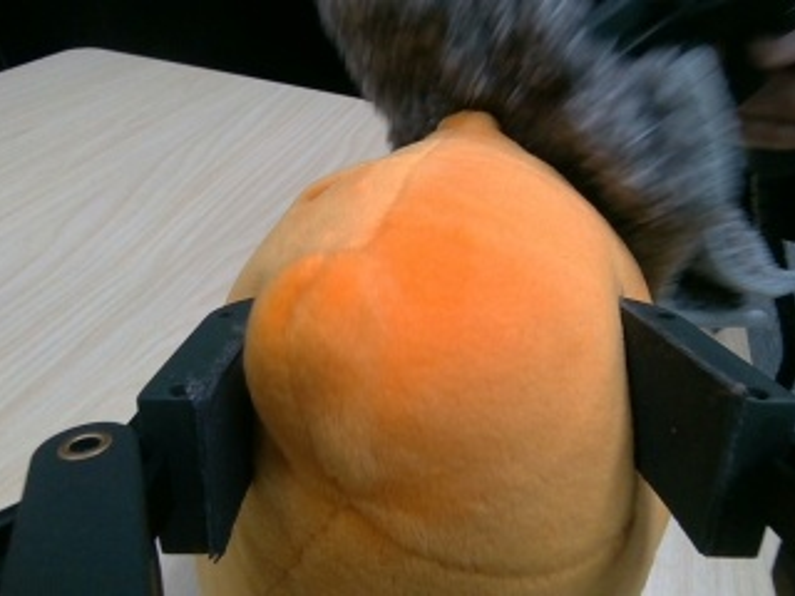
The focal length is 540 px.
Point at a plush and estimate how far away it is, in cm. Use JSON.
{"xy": [438, 274], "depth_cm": 6.9}
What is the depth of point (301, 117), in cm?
43.1
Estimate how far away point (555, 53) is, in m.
0.117
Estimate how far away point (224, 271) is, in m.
0.282
